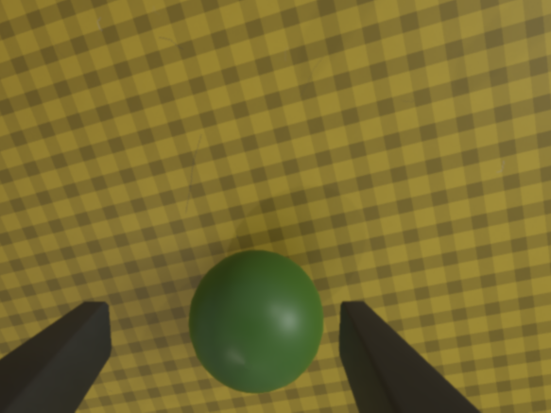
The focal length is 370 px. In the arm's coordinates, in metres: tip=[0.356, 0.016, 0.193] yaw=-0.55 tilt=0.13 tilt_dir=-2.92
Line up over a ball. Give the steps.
Ball: at (256, 321)
Spot straight below the gripper: (260, 208)
Error right in the picture ≈ 0.004 m
Error up in the picture ≈ -0.029 m
Picture right, in the arm's axes = (cos(yaw), sin(yaw)) = (cos(-0.55), sin(-0.55)) = (0.853, -0.523)
Picture up, in the arm's axes = (-sin(yaw), cos(yaw)) = (0.523, 0.853)
Move = error right × picture right + error up × picture up = 0.004 × (0.853, -0.523) + (-0.029) × (0.523, 0.853) = (-0.012, -0.027) m
Target = tip + move = (0.356, 0.016) + (-0.012, -0.027) = (0.344, -0.011) m
Length of the move = √((-0.012)² + (-0.027)²) = 0.030 m
Lined up to begin with (within 0.02 m)? 0.030 ≥ 0.02, so no
